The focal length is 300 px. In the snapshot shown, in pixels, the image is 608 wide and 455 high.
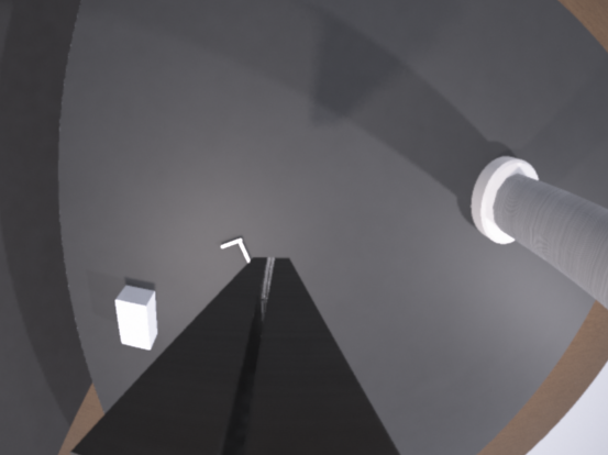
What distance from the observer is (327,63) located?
216 millimetres

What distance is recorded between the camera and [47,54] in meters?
0.396

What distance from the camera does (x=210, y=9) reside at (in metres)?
0.189

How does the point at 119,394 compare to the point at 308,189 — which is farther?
the point at 119,394

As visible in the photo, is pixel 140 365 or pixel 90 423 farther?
pixel 90 423

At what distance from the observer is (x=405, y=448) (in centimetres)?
44.2

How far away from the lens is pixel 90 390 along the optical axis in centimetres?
134.6

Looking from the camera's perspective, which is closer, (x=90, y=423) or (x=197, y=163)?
(x=197, y=163)

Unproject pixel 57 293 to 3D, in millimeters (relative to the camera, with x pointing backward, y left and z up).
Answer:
(-612, 668, -175)

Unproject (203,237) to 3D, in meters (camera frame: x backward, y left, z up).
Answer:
(-0.256, 0.088, -0.009)

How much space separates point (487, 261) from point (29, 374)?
3.112 feet

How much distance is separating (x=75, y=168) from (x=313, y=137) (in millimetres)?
219

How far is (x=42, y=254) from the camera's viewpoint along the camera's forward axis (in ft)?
1.754

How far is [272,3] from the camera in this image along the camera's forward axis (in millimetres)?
193

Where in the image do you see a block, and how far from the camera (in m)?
(136,317), 0.247 m

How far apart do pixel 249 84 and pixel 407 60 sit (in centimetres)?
13.4

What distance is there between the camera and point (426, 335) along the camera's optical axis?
0.328 metres

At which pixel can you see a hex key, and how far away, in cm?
[241, 245], 25.9 cm

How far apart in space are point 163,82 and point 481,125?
28.5cm
